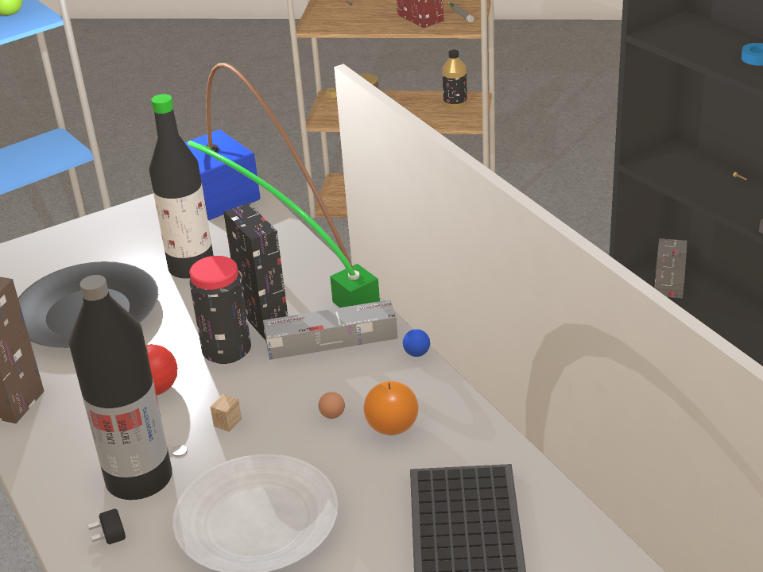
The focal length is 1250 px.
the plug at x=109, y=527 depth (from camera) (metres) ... 1.54
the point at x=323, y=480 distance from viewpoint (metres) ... 1.59
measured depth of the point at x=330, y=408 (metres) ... 1.69
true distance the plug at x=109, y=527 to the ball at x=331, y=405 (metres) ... 0.34
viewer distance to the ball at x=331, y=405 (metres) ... 1.69
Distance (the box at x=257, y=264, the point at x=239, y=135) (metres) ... 2.44
